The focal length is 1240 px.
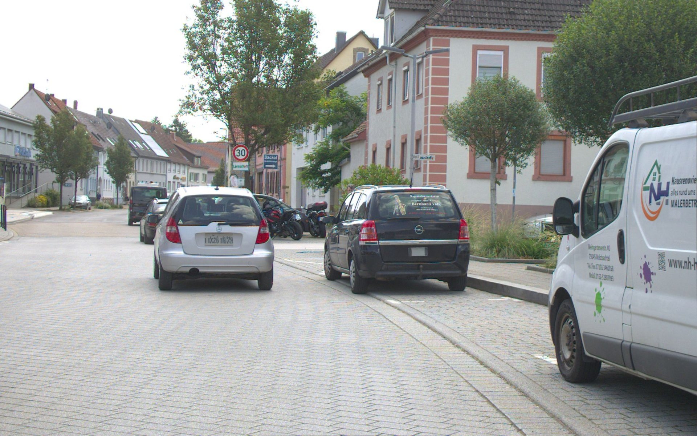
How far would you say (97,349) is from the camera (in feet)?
39.5

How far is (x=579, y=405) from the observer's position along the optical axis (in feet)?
29.0

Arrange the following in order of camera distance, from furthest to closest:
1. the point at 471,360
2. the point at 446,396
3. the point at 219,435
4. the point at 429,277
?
the point at 429,277
the point at 471,360
the point at 446,396
the point at 219,435

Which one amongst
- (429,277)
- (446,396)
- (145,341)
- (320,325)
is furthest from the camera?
(429,277)

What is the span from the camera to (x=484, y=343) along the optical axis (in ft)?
40.7

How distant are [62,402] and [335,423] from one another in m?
2.15

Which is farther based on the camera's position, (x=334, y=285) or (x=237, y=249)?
(x=334, y=285)

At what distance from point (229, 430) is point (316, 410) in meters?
0.86

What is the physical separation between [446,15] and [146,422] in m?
35.2

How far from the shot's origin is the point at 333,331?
1377cm

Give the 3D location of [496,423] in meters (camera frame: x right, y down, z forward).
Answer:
(1.00, 1.39, 8.30)

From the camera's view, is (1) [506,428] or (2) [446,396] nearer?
(1) [506,428]

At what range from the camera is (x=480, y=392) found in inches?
376

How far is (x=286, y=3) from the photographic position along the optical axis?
143 feet

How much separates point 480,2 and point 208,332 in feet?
102

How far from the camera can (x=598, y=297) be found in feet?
29.6

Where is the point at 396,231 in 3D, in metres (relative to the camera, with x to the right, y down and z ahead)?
(0.73, 0.25, 17.91)

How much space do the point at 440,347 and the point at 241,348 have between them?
1.94m

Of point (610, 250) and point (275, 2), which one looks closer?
point (610, 250)

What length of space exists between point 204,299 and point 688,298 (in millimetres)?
10872

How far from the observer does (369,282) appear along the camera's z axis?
18.3m

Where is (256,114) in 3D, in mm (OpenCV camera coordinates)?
(-3089, -3370, 42634)

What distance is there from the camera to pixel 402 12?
49975mm
